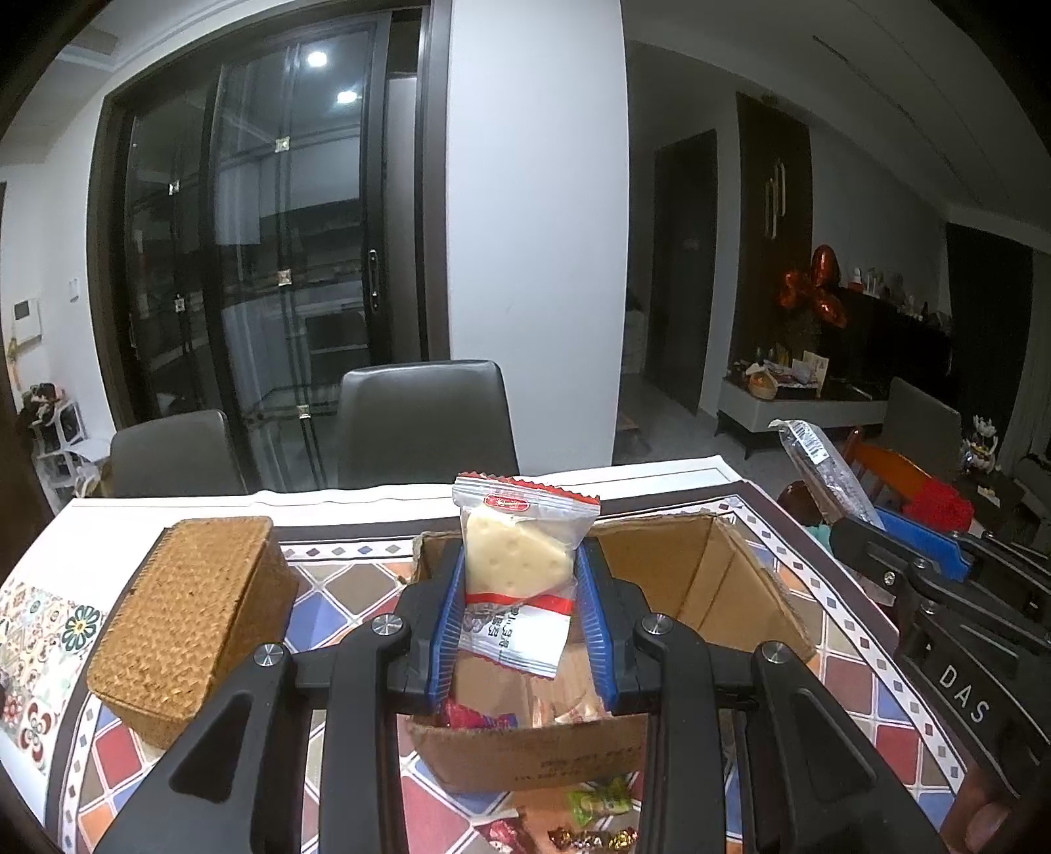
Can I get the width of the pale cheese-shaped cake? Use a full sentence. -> The pale cheese-shaped cake is roughly 3.1 cm across.
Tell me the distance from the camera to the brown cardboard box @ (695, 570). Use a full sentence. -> The distance from the camera to the brown cardboard box @ (695, 570) is 31.9 cm.
